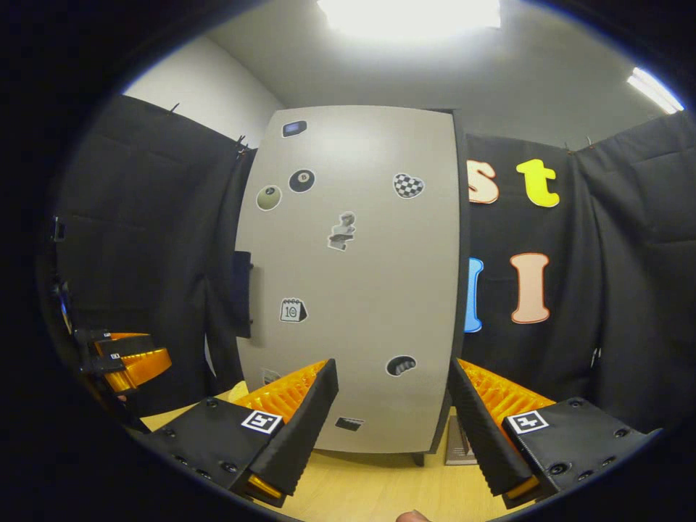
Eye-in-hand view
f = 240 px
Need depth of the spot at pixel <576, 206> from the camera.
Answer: 0.589 m
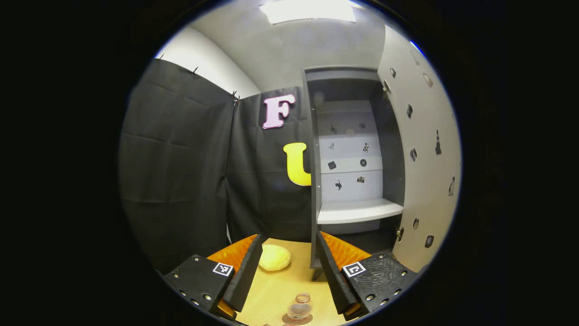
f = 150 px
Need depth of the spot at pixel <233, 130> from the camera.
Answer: 1.255 m
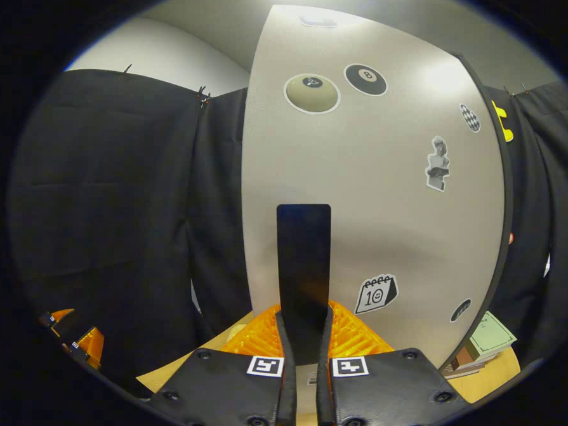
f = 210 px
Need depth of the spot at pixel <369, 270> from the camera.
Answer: 0.137 m
